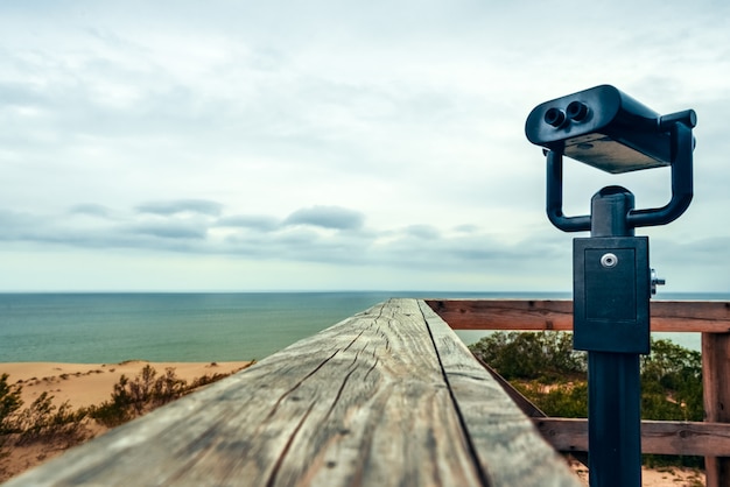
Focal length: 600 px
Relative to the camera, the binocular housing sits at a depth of 1.39 meters.
